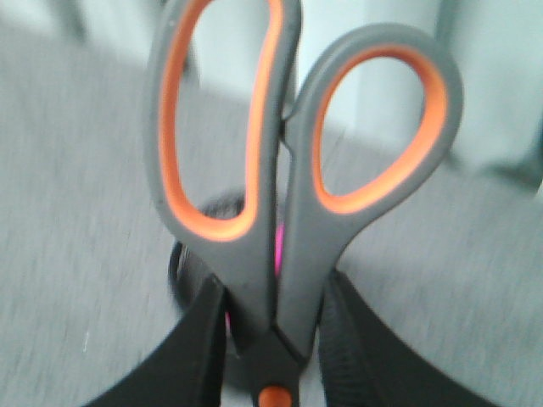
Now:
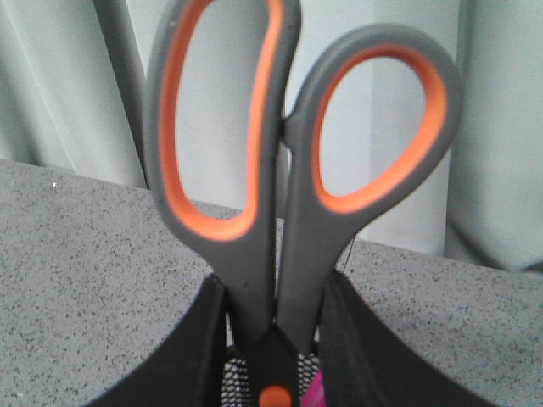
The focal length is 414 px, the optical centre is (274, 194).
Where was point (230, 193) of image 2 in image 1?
[246, 85]
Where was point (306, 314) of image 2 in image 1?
moved
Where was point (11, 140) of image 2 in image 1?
[58, 22]
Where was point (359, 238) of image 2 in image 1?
[348, 132]
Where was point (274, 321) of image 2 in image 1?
moved
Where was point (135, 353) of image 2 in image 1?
hidden
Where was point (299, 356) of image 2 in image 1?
moved
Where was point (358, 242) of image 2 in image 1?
[346, 134]
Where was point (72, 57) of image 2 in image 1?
out of view
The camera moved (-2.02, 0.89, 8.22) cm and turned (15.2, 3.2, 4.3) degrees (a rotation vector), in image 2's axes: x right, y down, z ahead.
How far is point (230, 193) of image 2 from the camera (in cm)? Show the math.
Match in image 1: (246, 85)
Lens distortion: small
With the camera's turn undone = (246, 85) rotated by (-15.2, -3.2, -4.3) degrees = (220, 200)
Shift in x = 220 − 230 = -10 px
Pixels from centre = 220 − 274 = -54 px
Depth = (focal length × move right − pixels from centre × move ahead) / shift = (414 × (-2.02) − (-54) × 8.22) / (-10) = (-836.28 − (-443.88)) / (-10) = -392.4 / (-10) = 39.2 cm
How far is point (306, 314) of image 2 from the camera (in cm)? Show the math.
Match in image 1: it moved, so can't triangulate
Depth by eye ≈ 12.1 cm
